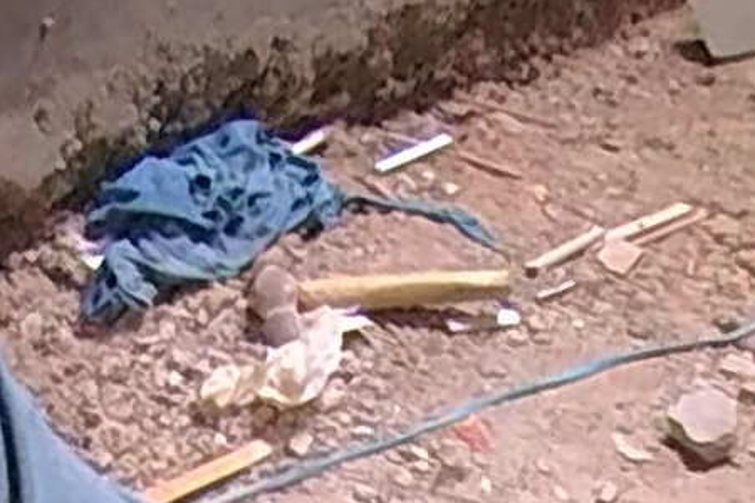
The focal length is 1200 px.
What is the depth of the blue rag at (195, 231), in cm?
120.7
